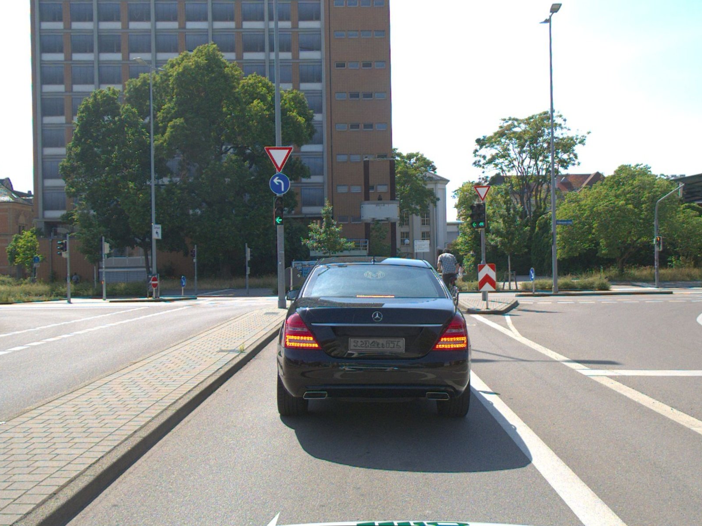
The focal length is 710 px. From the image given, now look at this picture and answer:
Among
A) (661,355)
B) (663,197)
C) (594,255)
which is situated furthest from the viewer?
(594,255)

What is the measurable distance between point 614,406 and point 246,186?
2192 inches

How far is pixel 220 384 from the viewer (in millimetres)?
8429

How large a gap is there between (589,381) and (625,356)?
2.70 meters

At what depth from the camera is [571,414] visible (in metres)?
7.03

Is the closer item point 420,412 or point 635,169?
point 420,412

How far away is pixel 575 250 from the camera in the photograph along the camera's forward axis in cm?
6096

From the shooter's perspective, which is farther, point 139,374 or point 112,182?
point 112,182

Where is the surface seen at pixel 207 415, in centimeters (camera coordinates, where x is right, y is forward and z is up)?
(-139, 692, -141)

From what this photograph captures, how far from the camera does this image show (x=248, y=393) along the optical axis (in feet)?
26.1

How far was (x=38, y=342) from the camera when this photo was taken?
47.6ft

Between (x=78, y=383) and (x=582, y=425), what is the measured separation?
607 cm

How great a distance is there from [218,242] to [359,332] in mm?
53385

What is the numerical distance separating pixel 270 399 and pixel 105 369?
342 centimetres

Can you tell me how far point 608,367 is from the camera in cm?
1018

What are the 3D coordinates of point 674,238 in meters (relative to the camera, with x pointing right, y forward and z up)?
(26.66, 57.53, 1.96)

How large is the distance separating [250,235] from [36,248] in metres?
23.4

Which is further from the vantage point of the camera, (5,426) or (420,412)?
(420,412)

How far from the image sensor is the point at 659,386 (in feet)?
28.0

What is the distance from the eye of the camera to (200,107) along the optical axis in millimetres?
58998

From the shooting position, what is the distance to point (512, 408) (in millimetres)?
7395

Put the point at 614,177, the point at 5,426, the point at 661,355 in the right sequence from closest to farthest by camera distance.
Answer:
1. the point at 5,426
2. the point at 661,355
3. the point at 614,177

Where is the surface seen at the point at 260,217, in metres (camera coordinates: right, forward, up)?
(-7.58, 59.63, 3.64)
